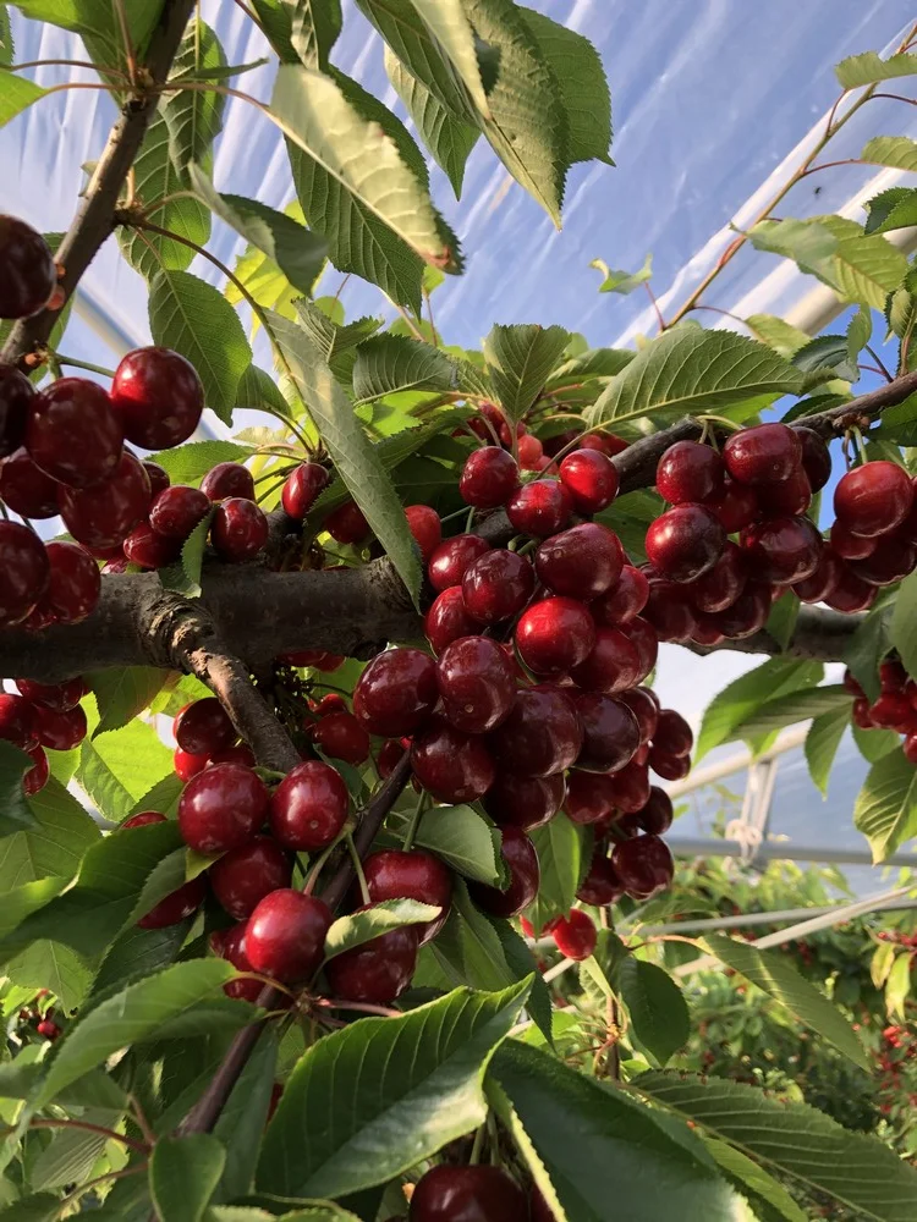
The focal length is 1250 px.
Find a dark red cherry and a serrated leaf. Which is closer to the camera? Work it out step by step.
Dark red cherry: pixel (73, 433), depth ≈ 26.5 cm
Serrated leaf: pixel (789, 992), depth ≈ 46.5 cm
Depths: 26.5 < 46.5
Answer: dark red cherry
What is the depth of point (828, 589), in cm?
39.7
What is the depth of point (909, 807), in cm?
58.6
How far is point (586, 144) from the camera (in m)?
0.366
